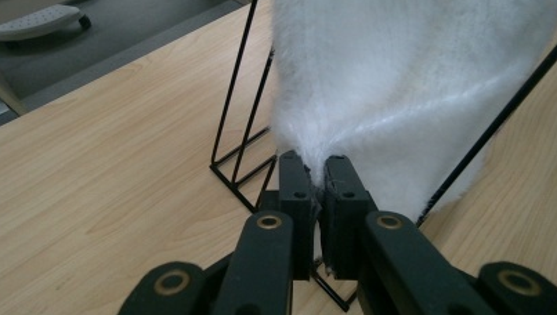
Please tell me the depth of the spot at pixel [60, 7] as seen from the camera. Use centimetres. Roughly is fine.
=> around 144 cm
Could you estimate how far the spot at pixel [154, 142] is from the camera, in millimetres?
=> around 293 mm
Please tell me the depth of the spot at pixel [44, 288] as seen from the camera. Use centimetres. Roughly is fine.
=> around 22 cm
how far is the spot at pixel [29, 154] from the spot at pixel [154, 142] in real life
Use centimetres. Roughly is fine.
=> around 12 cm
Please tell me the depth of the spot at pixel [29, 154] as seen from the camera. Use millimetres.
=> around 291 mm
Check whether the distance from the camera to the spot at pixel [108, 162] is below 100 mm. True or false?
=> false
